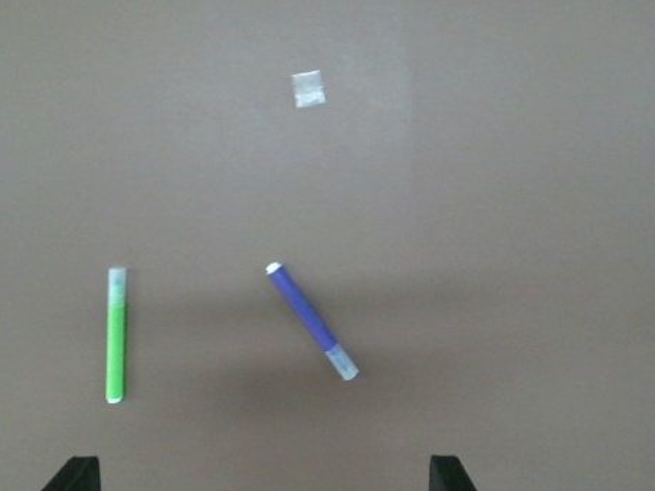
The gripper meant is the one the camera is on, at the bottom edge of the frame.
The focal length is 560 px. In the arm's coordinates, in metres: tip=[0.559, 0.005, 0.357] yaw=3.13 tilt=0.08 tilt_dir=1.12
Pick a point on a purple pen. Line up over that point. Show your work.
Purple pen: pixel (275, 269)
Spot straight below the gripper: (303, 261)
Offset right in the picture: about -0.025 m
Offset up in the picture: about -0.006 m
Picture right, in the arm's axes = (cos(yaw), sin(yaw)) = (cos(3.13), sin(3.13)) = (-1.000, 0.012)
Picture up, in the arm's axes = (-sin(yaw), cos(yaw)) = (-0.012, -1.000)
Move = offset right * picture right + offset up * picture up = -0.025 * (-1.000, 0.012) + (-0.006) * (-0.012, -1.000) = (0.025, 0.006) m
Target = tip + move = (0.559, 0.005) + (0.025, 0.006) = (0.584, 0.011) m
Distance to move = sqrt(0.025^2 + 0.006^2) = 0.026 m
Already lined up (within 0.02 m)? 0.026 >= 0.02, so no
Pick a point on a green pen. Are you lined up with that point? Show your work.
Green pen: pixel (115, 274)
Spot straight below the gripper: (303, 261)
Offset right in the picture: about -0.178 m
Offset up in the picture: about -0.008 m
Picture right, in the arm's axes = (cos(yaw), sin(yaw)) = (cos(3.13), sin(3.13)) = (-1.000, 0.012)
Picture up, in the arm's axes = (-sin(yaw), cos(yaw)) = (-0.012, -1.000)
Move = offset right * picture right + offset up * picture up = -0.178 * (-1.000, 0.012) + (-0.008) * (-0.012, -1.000) = (0.178, 0.006) m
Target = tip + move = (0.559, 0.005) + (0.178, 0.006) = (0.737, 0.011) m
Distance to move = sqrt(0.178^2 + 0.006^2) = 0.178 m
Lined up (within 0.02 m)? 0.178 >= 0.02, so no
